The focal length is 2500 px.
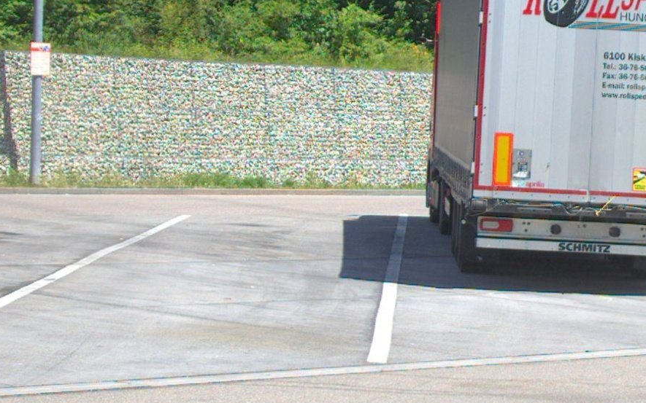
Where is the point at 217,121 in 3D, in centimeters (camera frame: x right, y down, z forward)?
(-218, -165, 5189)

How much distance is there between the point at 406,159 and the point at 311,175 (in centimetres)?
338

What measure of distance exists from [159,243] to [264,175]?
63.3 feet

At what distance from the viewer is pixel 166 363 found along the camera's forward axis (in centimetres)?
1836

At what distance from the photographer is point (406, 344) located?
809 inches

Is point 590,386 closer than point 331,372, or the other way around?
point 590,386

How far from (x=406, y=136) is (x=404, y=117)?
42cm

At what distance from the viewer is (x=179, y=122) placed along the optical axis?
2018 inches

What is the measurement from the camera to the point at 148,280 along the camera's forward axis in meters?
25.9

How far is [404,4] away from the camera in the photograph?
59.7 meters

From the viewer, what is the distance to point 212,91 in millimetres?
52014

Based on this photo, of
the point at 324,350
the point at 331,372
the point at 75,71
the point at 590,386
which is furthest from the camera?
the point at 75,71

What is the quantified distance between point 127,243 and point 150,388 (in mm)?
15547

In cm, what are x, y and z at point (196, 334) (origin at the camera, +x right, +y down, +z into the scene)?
(-104, 109, 2069)

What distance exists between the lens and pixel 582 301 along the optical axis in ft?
85.1

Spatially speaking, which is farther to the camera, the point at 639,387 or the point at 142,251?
the point at 142,251

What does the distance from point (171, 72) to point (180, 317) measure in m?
29.5

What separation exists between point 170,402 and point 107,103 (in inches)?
1365

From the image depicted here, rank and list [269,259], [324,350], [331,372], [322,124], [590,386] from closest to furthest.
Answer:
[590,386] < [331,372] < [324,350] < [269,259] < [322,124]

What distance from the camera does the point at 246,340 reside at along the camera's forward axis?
2031cm

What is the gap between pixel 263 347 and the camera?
19.8m

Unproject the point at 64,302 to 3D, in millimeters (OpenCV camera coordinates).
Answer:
(-2357, 921, 22993)
